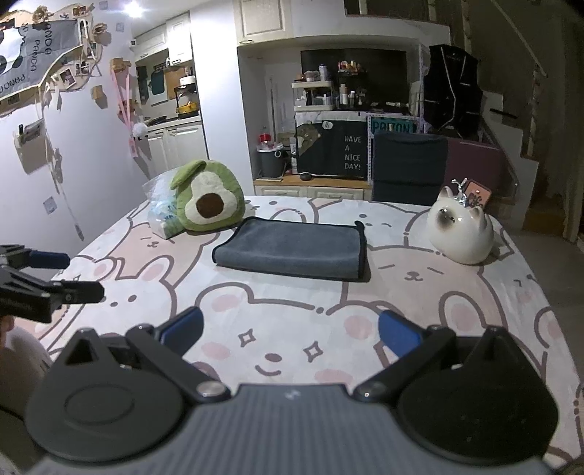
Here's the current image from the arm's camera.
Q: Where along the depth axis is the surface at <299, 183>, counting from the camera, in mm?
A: The surface at <299, 183> sits about 2366mm away.
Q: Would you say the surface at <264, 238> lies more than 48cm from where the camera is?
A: Yes.
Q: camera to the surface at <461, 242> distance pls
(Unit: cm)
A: That's 46.6cm.
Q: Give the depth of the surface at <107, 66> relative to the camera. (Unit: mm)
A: The camera is 815mm from the surface at <107, 66>.
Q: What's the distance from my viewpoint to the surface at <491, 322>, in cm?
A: 35.4cm.
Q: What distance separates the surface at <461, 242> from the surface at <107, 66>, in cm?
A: Roughly 149.2cm in a straight line.
